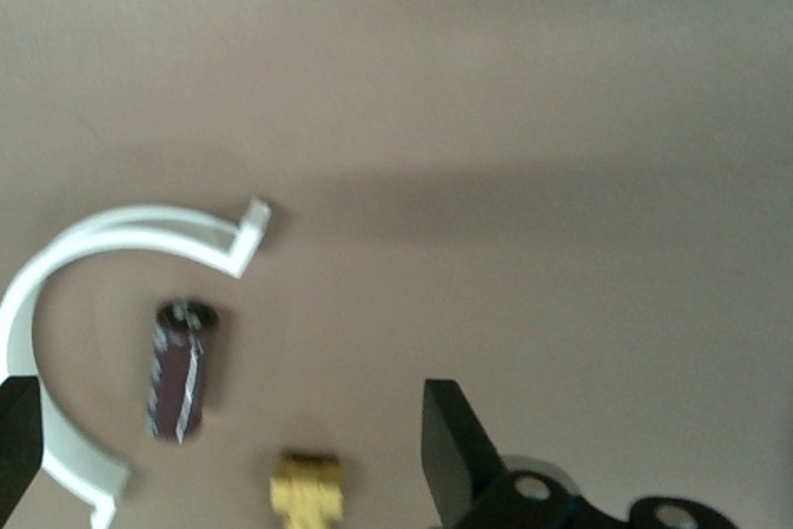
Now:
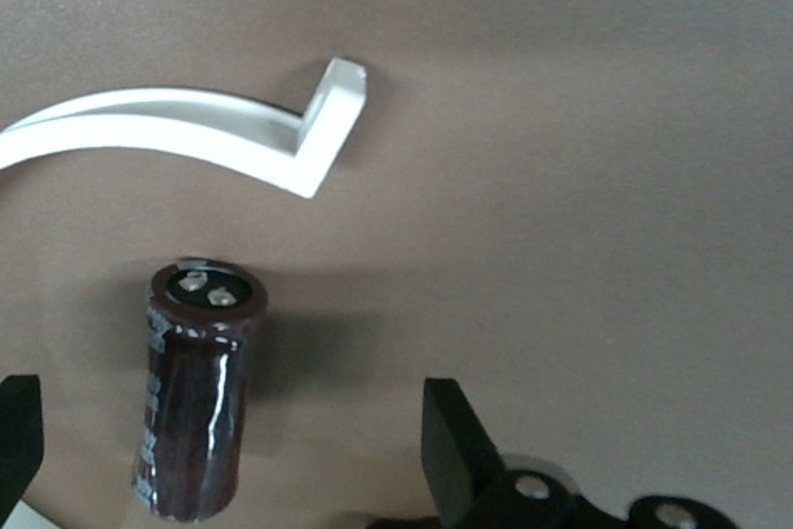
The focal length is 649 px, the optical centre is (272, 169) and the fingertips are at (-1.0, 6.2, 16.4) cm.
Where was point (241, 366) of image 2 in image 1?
[203, 360]
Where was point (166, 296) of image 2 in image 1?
[164, 319]
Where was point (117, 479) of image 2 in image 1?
[135, 420]
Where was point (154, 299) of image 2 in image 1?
[158, 322]
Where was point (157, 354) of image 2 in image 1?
[158, 351]
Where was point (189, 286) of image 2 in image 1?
[177, 315]
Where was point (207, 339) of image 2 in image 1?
[185, 345]
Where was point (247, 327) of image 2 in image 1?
[208, 341]
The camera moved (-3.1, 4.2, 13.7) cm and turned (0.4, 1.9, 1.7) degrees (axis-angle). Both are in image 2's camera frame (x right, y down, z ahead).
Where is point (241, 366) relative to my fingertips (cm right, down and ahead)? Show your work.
Match in image 1: (203, 360)
Lens distortion: small
With the camera's turn undone = (203, 360) rotated by (-0.4, -1.9, -1.7) degrees = (187, 368)
Parallax in x = 187 - 241 = -54 px
Pixels from centre = 187 - 272 = -85 px
Depth = (focal length * move right - pixels from centre * move ahead) / parallax = (649 * (-3.1) - (-85) * 13.7) / (-54) = (-2011.9 - (-1164.5)) / (-54) = -847.4 / (-54) = 15.7 cm
Right of the camera = (x - centre x) * depth / focal length = (241 - 272) * 15.7 / 649 = -0.7 cm
Down from the camera = (y - centre y) * depth / focal length = (366 - 169) * 15.7 / 649 = 4.8 cm
From the fingertips = (right, down, depth) - fingertips = (-0.7, 4.8, 15.7) - (-1.0, 6.2, 16.4) = (0.3, -1.4, -0.7) cm
Between the fingers? maybe
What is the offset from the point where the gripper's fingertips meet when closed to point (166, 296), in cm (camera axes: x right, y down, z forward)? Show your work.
Match in image 1: (164, 319)
Lens distortion: small, but the shift is too small to rely on once the turn is undone
Depth by eye ~ 15.6 cm
Right of the camera = (x - centre x) * depth / focal length = (166 - 272) * 15.6 / 649 = -2.5 cm
Down from the camera = (y - centre y) * depth / focal length = (296 - 169) * 15.6 / 649 = 3.1 cm
From the fingertips = (right, down, depth) - fingertips = (-2.5, 3.1, 15.6) - (-1.0, 6.2, 16.4) = (-1.5, -3.1, -0.8) cm
Between the fingers? no
